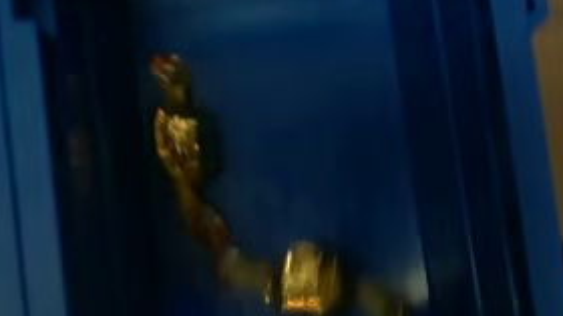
Question: Estimate the distance from the camera to pixel (113, 188). In centimeters, please.
Answer: 15.9 cm

Question: What's the distance from my viewpoint to the gold candies at pixel (308, 280)? In centimeters, please.
Answer: 18.6 cm

Question: What's the distance to pixel (155, 97) from the camera position? In centimeters, please.
Answer: 20.2 cm

Question: what depth is pixel (385, 258) at
In centimeters, please.
Answer: 19.5 cm

Question: Let me know the depth of pixel (485, 252). In centimeters, please.
Answer: 14.2 cm

Question: Could you estimate how far pixel (159, 5) is from the camera? In centimeters, please.
Answer: 20.7 cm

Question: What is the depth value of pixel (270, 200)? In centimeters, please.
Answer: 19.9 cm

